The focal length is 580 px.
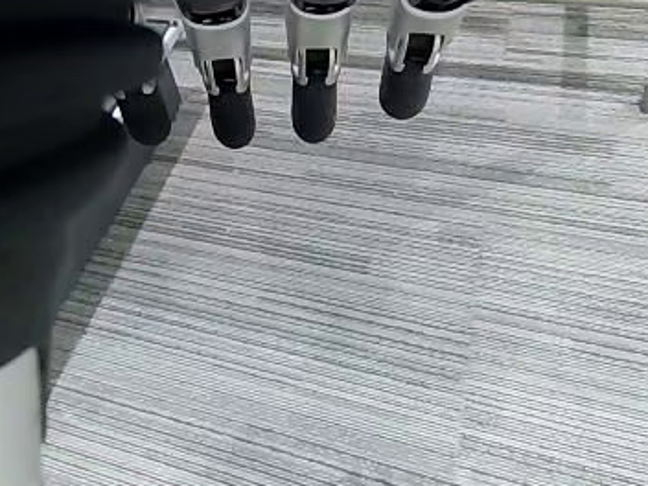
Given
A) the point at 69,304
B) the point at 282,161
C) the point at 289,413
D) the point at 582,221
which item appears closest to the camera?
the point at 289,413

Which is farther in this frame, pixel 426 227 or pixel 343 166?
pixel 343 166

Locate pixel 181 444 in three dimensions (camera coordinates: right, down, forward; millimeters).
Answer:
(-147, 206, 592)

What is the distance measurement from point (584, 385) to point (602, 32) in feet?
1.927

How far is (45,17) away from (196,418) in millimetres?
593

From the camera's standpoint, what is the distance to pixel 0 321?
0.248 feet

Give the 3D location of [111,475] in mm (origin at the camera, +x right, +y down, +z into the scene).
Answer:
(-213, 232, 574)

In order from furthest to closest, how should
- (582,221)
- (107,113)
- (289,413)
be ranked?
(582,221), (289,413), (107,113)

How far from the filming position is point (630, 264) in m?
0.708

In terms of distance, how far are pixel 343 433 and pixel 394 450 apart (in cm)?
5.2

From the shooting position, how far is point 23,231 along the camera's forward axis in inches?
2.72

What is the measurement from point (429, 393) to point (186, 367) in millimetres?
260

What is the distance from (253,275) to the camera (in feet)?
2.306

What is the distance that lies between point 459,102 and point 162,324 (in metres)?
0.528

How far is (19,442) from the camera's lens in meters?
0.090

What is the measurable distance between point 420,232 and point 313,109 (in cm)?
56.4

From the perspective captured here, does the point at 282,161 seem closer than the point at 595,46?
Yes

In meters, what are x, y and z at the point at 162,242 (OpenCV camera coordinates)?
(-0.209, 0.000, 0.732)

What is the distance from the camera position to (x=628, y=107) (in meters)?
0.845

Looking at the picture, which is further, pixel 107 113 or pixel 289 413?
pixel 289 413

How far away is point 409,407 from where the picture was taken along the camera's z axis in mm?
615

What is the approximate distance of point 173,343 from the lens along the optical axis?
0.654m

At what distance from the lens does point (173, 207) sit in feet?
2.503
